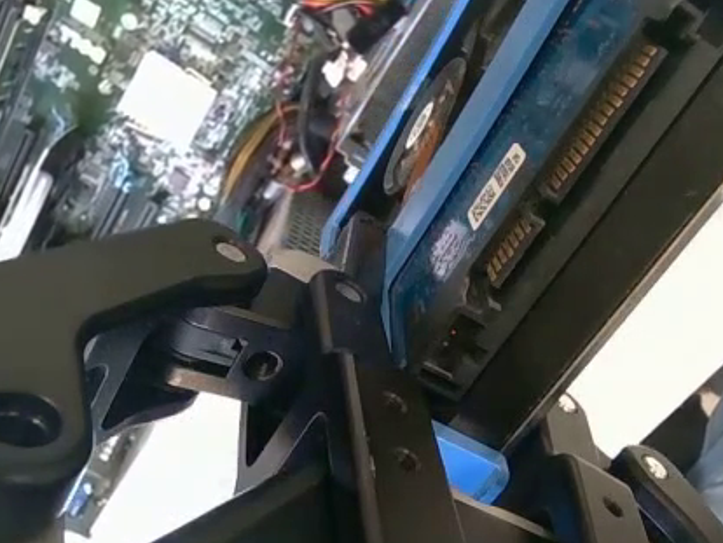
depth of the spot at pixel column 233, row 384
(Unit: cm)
approx. 11.5 cm
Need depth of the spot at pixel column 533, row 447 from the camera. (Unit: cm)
approx. 11.4 cm
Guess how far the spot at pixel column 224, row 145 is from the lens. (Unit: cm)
approx. 44.5 cm
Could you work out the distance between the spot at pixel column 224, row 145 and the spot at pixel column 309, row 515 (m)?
approx. 0.391 m
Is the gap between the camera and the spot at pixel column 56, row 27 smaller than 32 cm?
no
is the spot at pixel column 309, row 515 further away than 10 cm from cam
no
